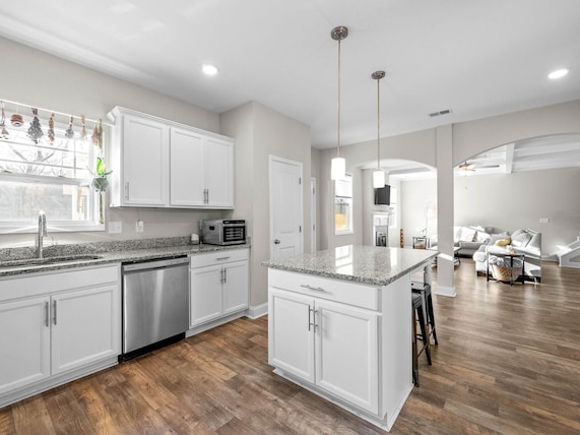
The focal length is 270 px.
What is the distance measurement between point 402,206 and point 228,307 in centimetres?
883

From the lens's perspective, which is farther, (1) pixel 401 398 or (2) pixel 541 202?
(2) pixel 541 202

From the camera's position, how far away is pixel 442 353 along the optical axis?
251 centimetres

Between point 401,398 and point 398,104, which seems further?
point 398,104

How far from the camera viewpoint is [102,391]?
6.41ft

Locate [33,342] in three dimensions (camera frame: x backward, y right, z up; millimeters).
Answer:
(-1862, -1783, -862)

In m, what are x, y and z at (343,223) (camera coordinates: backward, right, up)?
(-6.82, 1.34, -0.14)

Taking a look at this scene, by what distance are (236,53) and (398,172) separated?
23.8 feet

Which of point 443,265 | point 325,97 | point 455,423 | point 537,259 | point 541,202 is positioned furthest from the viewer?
point 541,202

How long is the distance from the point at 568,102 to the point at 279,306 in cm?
454

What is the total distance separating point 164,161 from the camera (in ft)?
9.59

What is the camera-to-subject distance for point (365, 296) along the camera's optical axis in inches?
62.9

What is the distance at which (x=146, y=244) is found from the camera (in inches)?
120

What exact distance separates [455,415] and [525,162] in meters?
7.80

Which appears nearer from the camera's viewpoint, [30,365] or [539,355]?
[30,365]

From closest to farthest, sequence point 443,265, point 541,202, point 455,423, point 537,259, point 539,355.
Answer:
1. point 455,423
2. point 539,355
3. point 443,265
4. point 537,259
5. point 541,202

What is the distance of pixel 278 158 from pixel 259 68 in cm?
122

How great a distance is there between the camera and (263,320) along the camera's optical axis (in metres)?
3.33

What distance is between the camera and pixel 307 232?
14.0 feet

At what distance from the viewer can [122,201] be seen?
263 centimetres

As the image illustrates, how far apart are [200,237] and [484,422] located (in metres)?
3.15

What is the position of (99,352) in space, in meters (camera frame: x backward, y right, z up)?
(-2.17, -1.54, -1.08)

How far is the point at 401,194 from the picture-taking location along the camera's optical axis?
10334mm
